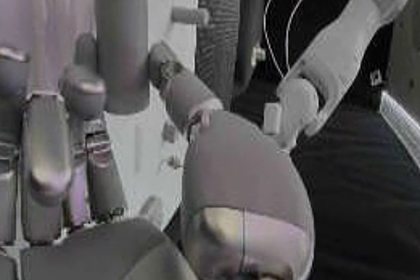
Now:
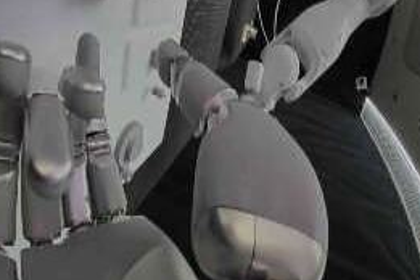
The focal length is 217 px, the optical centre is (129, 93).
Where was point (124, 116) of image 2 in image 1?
[143, 193]
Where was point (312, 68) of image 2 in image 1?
[332, 94]
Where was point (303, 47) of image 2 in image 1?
[319, 75]
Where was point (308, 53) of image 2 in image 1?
[325, 80]
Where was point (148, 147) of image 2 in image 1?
[168, 213]
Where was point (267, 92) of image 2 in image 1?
[288, 132]
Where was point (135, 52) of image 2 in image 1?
[147, 132]
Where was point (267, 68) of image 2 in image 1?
[286, 107]
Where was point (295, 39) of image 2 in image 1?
[310, 68]
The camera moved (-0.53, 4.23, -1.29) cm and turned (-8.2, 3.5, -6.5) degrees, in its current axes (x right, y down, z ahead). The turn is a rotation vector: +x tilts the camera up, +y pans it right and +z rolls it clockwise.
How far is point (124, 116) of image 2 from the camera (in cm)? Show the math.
Match in image 1: (143, 193)
Lens distortion: too large to triangulate
Depth by eye ≈ 29.0 cm
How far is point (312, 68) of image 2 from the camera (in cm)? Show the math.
Match in image 1: (332, 94)
Lens distortion: too large to triangulate
Depth by eye ≈ 36.0 cm
